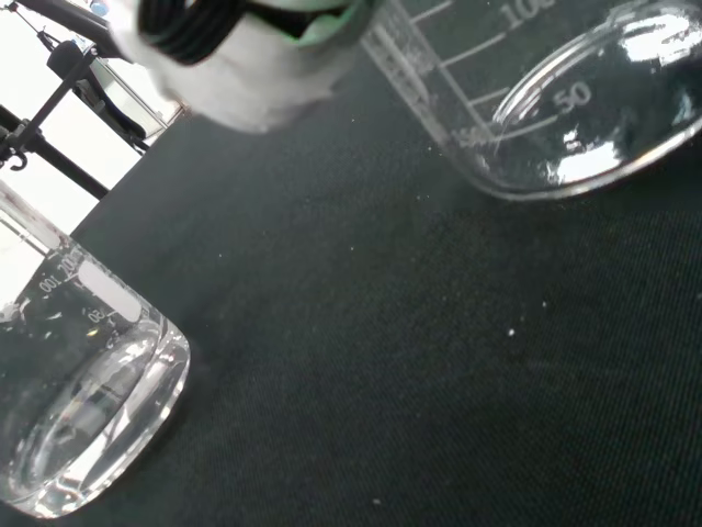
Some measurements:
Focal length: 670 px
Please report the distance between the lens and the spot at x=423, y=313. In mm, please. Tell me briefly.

The distance from the camera to the spot at x=423, y=313 is 142 mm.

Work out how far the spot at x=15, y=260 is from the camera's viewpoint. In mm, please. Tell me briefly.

The camera sees the spot at x=15, y=260 at a depth of 170 mm.

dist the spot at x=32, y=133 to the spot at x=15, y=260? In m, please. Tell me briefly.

Between the spot at x=32, y=133 and the spot at x=15, y=260, the distance is 0.676 m.

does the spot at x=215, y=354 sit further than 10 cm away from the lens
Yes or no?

Yes.

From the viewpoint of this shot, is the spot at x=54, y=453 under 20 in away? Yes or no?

Yes.

